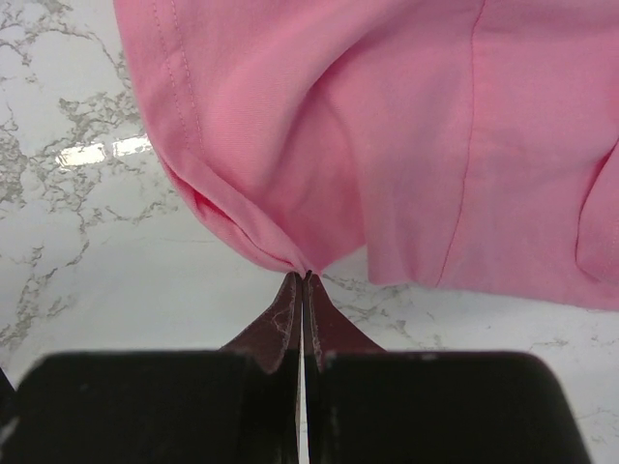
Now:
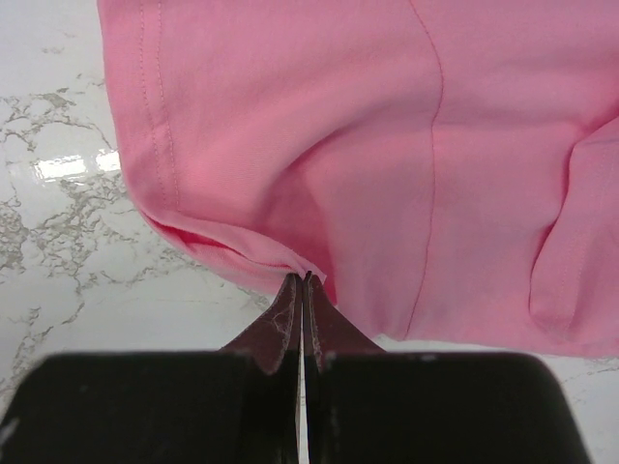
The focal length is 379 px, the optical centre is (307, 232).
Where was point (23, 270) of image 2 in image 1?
[24, 204]
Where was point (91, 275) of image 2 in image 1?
[95, 210]
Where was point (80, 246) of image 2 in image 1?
[83, 176]
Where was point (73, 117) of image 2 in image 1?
[70, 25]
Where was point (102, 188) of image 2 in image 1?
[104, 110]
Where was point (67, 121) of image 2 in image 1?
[64, 29]
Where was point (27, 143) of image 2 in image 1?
[22, 56]
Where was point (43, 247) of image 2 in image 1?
[43, 178]
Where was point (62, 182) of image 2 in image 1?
[61, 102]
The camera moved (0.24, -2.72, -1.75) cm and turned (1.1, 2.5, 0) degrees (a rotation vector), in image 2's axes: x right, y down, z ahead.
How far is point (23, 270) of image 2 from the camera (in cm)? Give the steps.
Same point in image 1: (24, 204)
Lens distortion: small
Corrected for the turn = (24, 204) rotated by (-1.1, -2.5, 0) degrees = (-2, 210)
Shift in y = 210 − 270 = -60 px
Pixels from centre = 210 − 232 = -22 px
Depth = (focal length × move down − pixels from centre × move ahead) / shift = (379 × (-2.72) − (-22) × (-1.75)) / (-60) = (-1030.88 − 38.5) / (-60) = -1069.38 / (-60) = 17.8 cm
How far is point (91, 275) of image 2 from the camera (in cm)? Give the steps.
Same point in image 1: (95, 210)
Lens distortion: small
Corrected for the turn = (95, 210) rotated by (-1.1, -2.5, 0) degrees = (73, 217)
Shift in y = 217 − 275 = -58 px
Pixels from centre = 217 − 232 = -15 px
Depth = (focal length × move down − pixels from centre × move ahead) / shift = (379 × (-2.72) − (-15) × (-1.75)) / (-58) = (-1030.88 − 26.25) / (-58) = -1057.13 / (-58) = 18.2 cm
